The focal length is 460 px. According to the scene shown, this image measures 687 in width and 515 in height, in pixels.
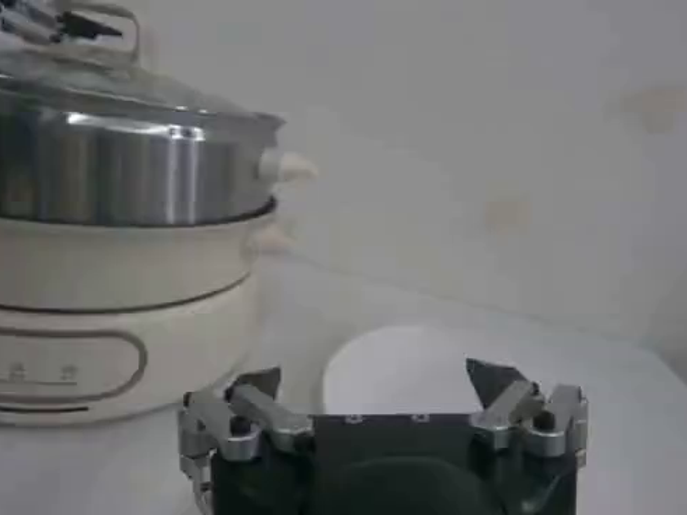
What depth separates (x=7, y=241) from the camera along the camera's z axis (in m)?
0.256

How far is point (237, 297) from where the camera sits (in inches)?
14.58

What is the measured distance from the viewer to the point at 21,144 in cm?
24.3

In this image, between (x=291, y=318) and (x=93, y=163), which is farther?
(x=291, y=318)

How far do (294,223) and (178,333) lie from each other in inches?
16.03

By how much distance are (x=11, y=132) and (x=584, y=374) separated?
579 mm

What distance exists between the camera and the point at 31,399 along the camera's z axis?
28.9cm

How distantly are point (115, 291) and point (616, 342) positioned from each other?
2.141ft

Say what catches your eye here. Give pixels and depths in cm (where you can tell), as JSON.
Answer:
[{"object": "white plate", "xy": [414, 370], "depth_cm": 46.2}, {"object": "shiny steel pot", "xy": [73, 171], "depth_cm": 25.4}, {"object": "round glass lid", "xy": [59, 76]}]

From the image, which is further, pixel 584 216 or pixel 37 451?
pixel 584 216

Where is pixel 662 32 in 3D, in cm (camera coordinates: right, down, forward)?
(39.6, -27.9, 55.4)

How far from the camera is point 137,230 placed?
0.276m

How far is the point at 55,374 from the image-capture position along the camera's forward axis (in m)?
0.285

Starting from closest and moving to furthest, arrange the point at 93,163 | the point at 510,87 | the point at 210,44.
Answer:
the point at 93,163
the point at 510,87
the point at 210,44

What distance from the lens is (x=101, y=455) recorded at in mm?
302

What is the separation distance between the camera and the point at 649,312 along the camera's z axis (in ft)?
2.107

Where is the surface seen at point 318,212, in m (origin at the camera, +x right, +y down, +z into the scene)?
(-0.038, -0.069, 0.701)

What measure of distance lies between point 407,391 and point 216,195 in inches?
9.93
